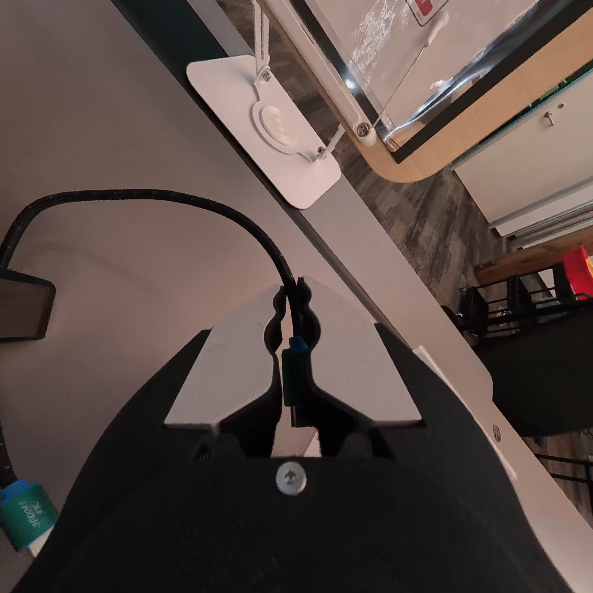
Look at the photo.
Q: Tell me the distance from the viewpoint to the point at 190,142. Use cm.
A: 29.5 cm.
Q: The point at 347,48: less than 50 cm from camera?
A: Yep.
Q: The point at 368,390 is how far from the camera (cm)?
A: 7.2 cm.
Q: Work out how far the point at 530,548 is from the camera's viewpoint. Use cm.
A: 4.4 cm.
Q: Answer this for the image: the point at 275,67 closer to the camera than the point at 13,429?
A: Nope.
